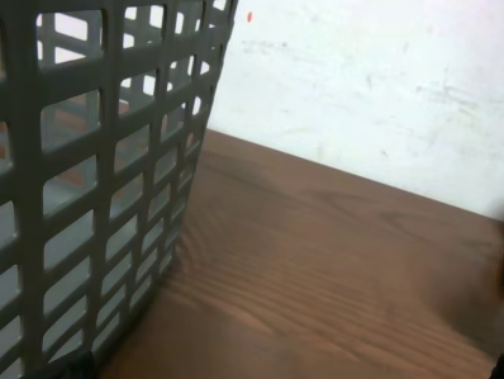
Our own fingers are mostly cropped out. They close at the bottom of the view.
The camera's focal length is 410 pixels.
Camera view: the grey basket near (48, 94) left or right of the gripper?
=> Left
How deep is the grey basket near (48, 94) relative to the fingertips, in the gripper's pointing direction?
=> ~4.0 centimeters
